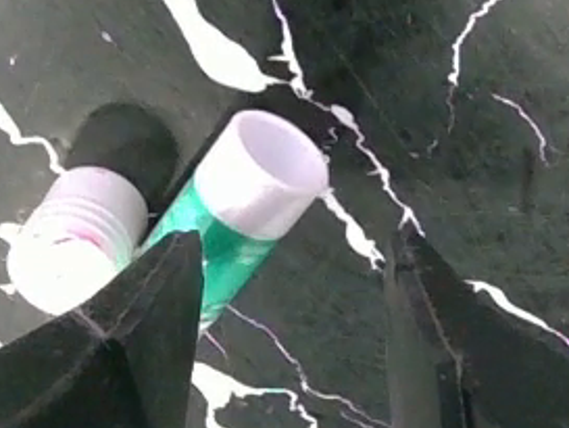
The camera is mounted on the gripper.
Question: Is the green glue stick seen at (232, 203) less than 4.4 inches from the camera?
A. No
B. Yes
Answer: A. No

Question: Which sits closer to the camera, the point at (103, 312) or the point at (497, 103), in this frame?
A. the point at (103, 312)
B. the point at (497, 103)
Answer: A. the point at (103, 312)

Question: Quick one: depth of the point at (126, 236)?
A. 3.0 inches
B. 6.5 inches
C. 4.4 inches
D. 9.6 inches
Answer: B. 6.5 inches

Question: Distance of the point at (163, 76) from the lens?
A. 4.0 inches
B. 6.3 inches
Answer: B. 6.3 inches

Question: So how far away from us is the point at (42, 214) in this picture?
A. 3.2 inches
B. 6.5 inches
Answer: B. 6.5 inches

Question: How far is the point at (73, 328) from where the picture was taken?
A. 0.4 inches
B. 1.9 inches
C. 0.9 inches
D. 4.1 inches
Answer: D. 4.1 inches

